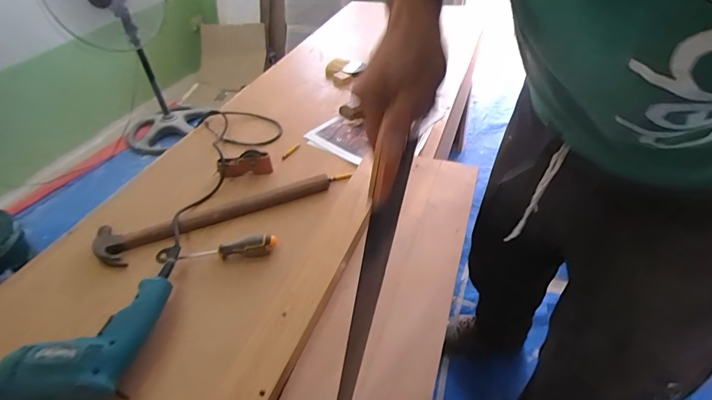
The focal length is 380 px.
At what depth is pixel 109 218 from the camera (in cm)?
70.4

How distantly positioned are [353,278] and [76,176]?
1.877 meters

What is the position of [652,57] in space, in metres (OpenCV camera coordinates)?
(0.140, -0.067, 0.178)

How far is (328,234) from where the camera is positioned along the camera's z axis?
2.084 feet

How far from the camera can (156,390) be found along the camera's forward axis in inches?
18.53

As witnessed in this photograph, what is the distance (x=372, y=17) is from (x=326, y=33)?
0.875 feet

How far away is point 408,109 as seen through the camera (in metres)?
0.345

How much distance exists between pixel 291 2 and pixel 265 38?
47.7cm

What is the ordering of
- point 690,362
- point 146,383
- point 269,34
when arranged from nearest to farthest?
point 690,362 → point 146,383 → point 269,34

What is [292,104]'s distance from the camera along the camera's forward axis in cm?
104.2

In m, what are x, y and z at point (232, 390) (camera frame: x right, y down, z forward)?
(-0.147, 0.226, 0.449)

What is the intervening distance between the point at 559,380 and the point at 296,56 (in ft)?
3.945

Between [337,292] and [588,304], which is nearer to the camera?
[588,304]

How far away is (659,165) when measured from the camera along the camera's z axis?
0.312m

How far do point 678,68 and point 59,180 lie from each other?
2.231 m

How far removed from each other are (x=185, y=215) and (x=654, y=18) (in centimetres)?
70.7

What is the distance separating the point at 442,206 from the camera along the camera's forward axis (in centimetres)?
69.1

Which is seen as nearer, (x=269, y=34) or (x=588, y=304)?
(x=588, y=304)

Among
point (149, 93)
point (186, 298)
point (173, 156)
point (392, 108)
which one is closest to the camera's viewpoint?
point (392, 108)

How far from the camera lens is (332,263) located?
57.9cm

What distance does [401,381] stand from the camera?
1.545 feet

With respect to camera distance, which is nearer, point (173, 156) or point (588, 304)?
point (588, 304)

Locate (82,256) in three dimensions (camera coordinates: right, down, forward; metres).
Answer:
(-0.487, 0.101, 0.674)
